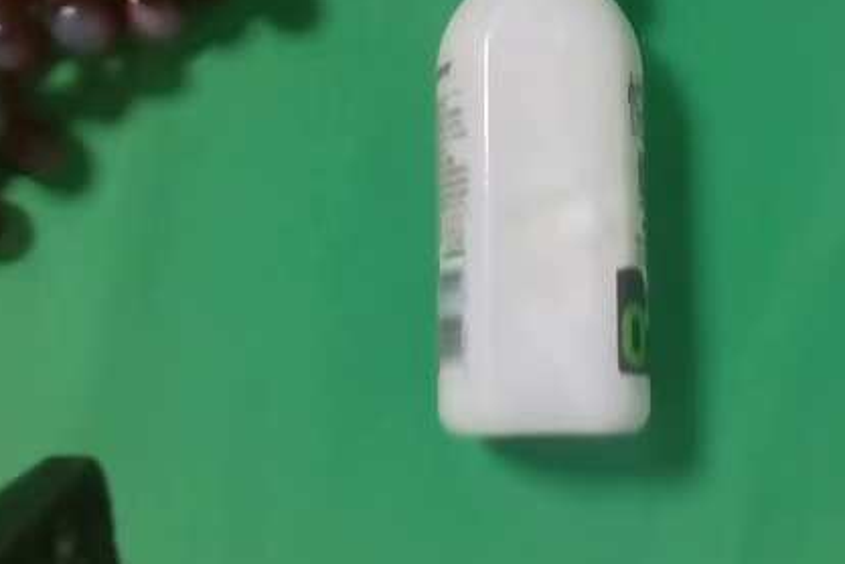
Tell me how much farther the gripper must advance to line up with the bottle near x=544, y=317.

6.8 inches

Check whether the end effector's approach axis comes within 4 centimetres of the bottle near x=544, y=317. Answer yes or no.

no

